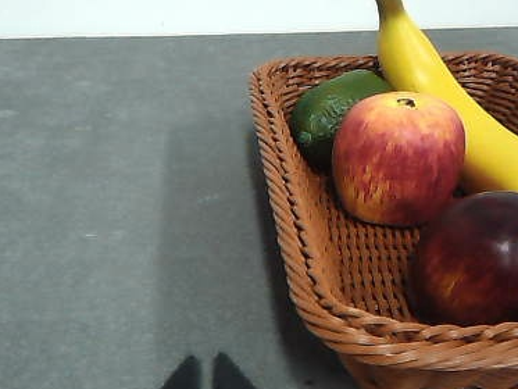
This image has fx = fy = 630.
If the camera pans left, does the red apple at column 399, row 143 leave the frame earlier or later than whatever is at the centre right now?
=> earlier
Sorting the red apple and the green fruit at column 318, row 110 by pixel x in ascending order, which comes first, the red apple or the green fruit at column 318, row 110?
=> the green fruit
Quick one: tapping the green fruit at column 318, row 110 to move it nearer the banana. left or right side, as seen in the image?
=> left
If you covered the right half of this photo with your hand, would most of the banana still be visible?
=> no
